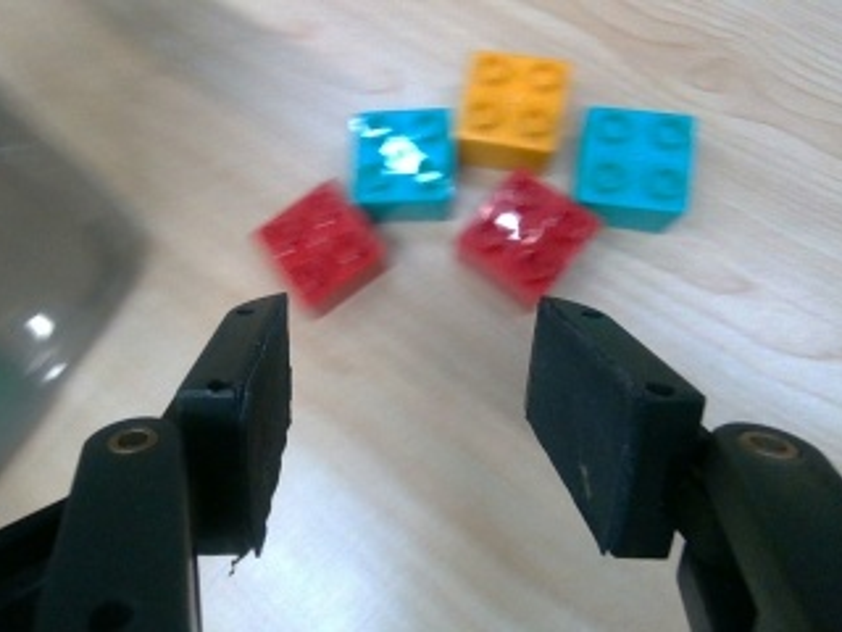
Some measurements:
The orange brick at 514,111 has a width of 3 cm.
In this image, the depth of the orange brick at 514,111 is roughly 18 cm.
